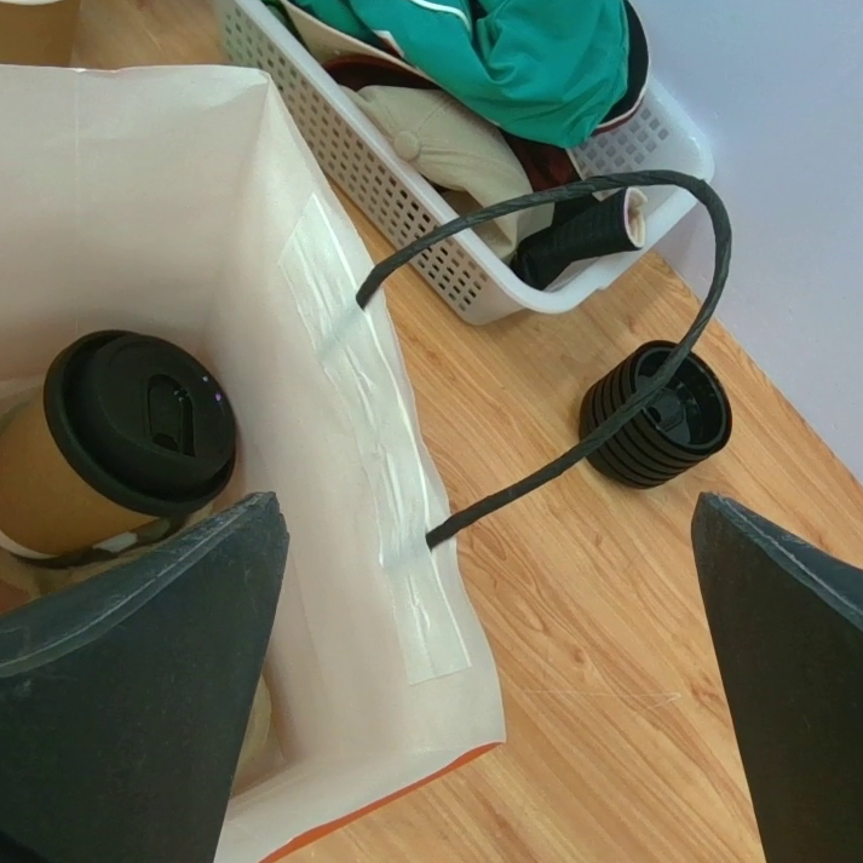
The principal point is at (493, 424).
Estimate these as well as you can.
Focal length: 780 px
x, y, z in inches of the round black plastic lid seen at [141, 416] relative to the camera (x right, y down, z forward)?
-5.8, -0.1, 12.8
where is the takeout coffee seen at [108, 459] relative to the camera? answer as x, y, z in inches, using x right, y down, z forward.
-6.1, 0.6, 12.4
